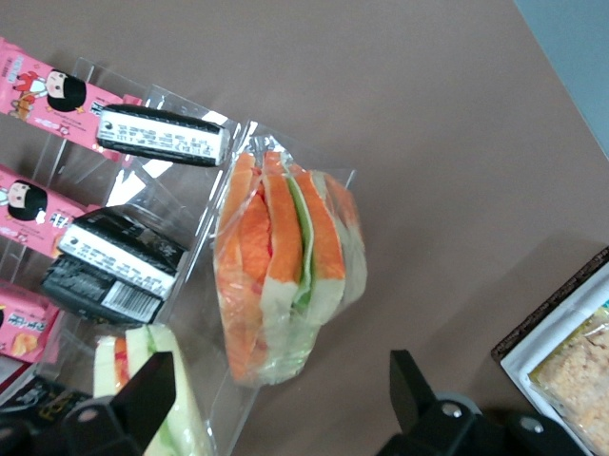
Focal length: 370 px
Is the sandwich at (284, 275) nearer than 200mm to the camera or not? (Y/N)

Y

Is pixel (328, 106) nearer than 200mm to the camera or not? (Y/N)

N

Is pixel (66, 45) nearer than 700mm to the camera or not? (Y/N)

Y

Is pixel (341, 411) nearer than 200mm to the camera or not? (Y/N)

N

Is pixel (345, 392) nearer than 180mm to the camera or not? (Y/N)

N

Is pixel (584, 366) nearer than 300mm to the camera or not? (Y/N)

N

